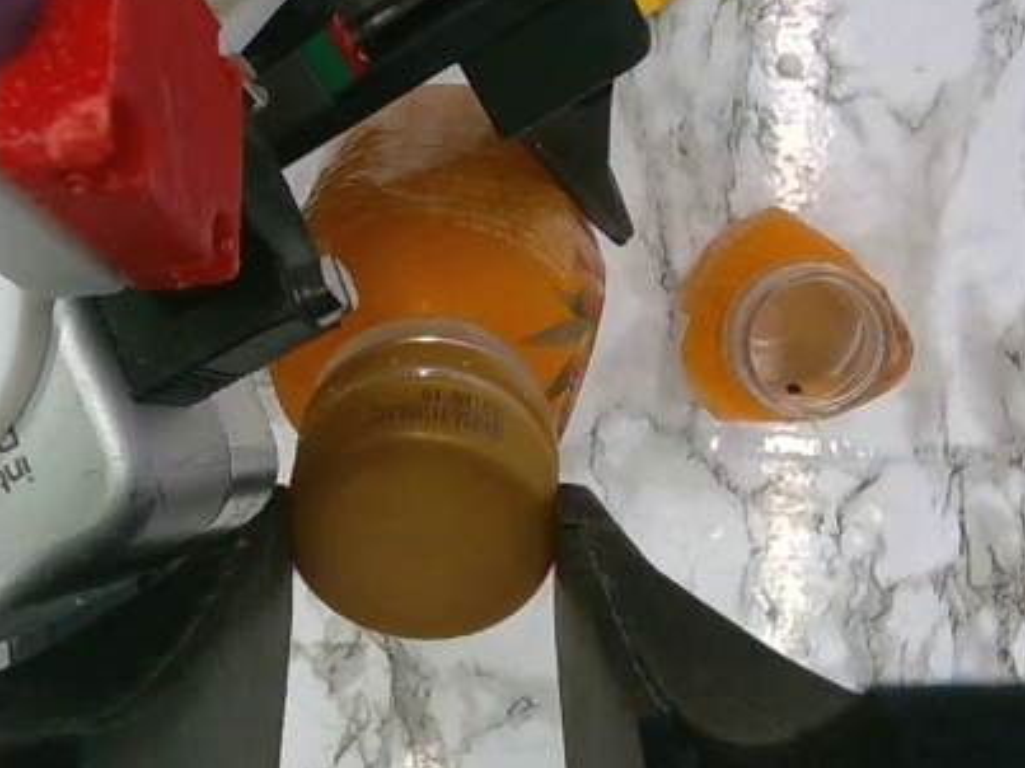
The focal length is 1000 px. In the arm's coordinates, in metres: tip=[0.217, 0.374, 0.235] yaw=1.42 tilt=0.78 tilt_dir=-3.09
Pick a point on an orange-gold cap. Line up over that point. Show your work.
Orange-gold cap: pixel (426, 471)
Going straight down, the gripper lands at: (429, 508)
Offset right in the picture ≈ 0.004 m
Offset up in the picture ≈ 0.009 m
Picture right, in the arm's axes = (cos(yaw), sin(yaw)) = (cos(1.42), sin(1.42)) = (0.150, 0.989)
Picture up, in the arm's axes = (-sin(yaw), cos(yaw)) = (-0.989, 0.150)
Move = offset right × picture right + offset up × picture up = 0.004 × (0.150, 0.989) + 0.009 × (-0.989, 0.150) = (-0.008, 0.005) m
New position = tip + move = (0.217, 0.374) + (-0.008, 0.005) = (0.209, 0.379) m
Distance to move = √((-0.008)² + 0.005²) = 0.009 m
Lined up already (within 0.02 m)? 0.009 < 0.02, so yes
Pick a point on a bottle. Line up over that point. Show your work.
Bottle: pixel (794, 334)
Going straight down, the gripper lands at: (429, 508)
Offset right in the picture ≈ 0.066 m
Offset up in the picture ≈ 0.018 m
Picture right, in the arm's axes = (cos(yaw), sin(yaw)) = (cos(1.42), sin(1.42)) = (0.150, 0.989)
Picture up, in the arm's axes = (-sin(yaw), cos(yaw)) = (-0.989, 0.150)
Move = offset right × picture right + offset up × picture up = 0.066 × (0.150, 0.989) + 0.018 × (-0.989, 0.150) = (-0.008, 0.068) m
New position = tip + move = (0.217, 0.374) + (-0.008, 0.068) = (0.209, 0.442) m
Distance to move = √((-0.008)² + 0.068²) = 0.068 m
Lined up already (within 0.02 m)? 0.068 ≥ 0.02, so no
